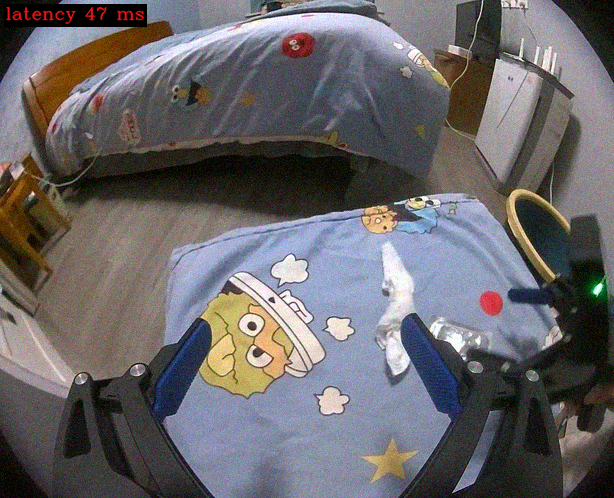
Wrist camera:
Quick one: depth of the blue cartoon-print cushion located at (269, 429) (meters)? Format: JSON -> {"estimate_m": 0.178}
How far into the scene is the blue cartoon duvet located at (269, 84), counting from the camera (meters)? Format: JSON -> {"estimate_m": 0.448}
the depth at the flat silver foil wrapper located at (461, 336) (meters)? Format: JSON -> {"estimate_m": 0.218}
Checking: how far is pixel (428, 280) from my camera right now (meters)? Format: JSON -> {"estimate_m": 0.269}
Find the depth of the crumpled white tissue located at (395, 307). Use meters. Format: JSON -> {"estimate_m": 0.220}
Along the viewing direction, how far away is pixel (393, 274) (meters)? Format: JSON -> {"estimate_m": 0.268}
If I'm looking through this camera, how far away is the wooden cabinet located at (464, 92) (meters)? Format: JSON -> {"estimate_m": 0.903}
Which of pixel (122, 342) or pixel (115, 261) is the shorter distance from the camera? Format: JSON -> {"estimate": "pixel (122, 342)"}
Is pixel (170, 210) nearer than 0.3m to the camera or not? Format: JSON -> {"estimate": false}
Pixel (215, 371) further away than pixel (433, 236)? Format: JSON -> {"estimate": false}
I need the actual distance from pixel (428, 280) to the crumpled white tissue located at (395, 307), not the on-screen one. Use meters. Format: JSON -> {"estimate_m": 0.082}
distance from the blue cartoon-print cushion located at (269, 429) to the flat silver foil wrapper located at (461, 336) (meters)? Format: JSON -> {"estimate_m": 0.229}
